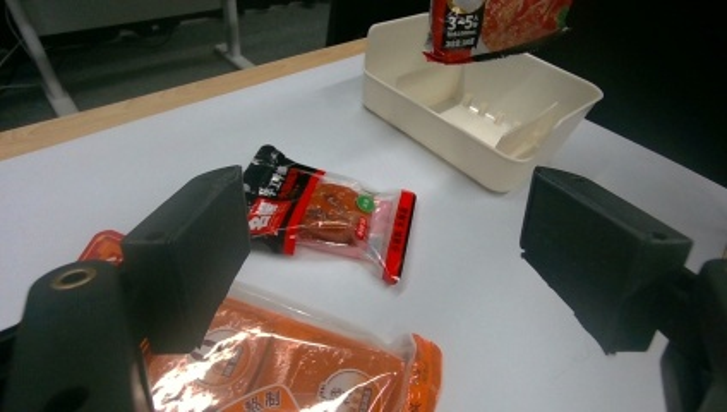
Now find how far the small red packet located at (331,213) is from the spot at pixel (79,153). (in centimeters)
approx. 24.5 cm

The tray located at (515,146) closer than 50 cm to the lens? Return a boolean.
true

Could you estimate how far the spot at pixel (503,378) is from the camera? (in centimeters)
approx. 25.1 cm

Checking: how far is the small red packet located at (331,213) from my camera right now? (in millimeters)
approx. 306 mm

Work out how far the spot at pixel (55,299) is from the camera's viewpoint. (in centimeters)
approx. 5.8 cm

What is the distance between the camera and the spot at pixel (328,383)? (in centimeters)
approx. 21.4 cm

